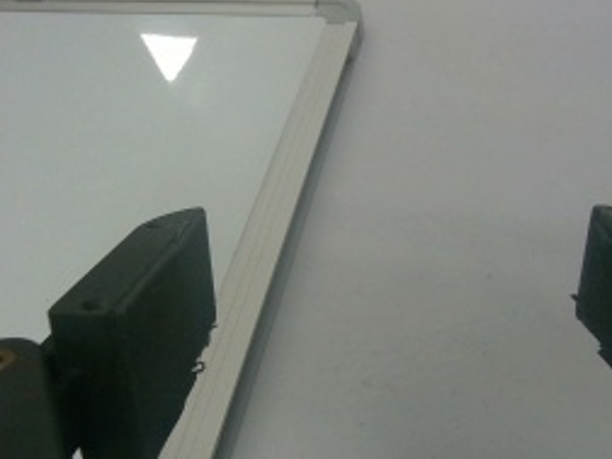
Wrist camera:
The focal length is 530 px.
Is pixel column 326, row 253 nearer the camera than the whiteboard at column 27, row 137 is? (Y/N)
Y
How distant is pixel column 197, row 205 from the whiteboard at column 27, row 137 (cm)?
10.2 centimetres
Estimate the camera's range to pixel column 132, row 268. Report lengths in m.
0.082 metres
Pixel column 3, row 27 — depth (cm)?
32.3 centimetres
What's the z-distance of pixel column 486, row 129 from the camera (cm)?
22.7 centimetres
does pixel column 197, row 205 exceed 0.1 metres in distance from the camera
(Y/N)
Y
